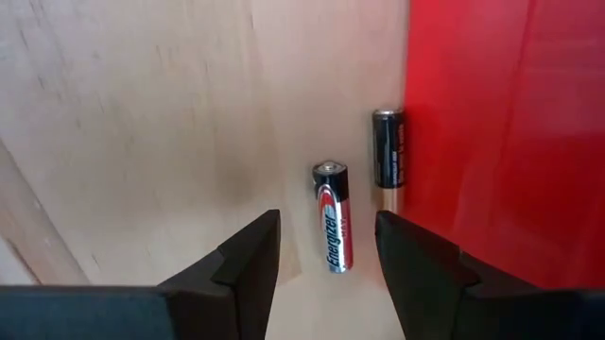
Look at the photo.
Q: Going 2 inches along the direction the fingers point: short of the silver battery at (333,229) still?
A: No
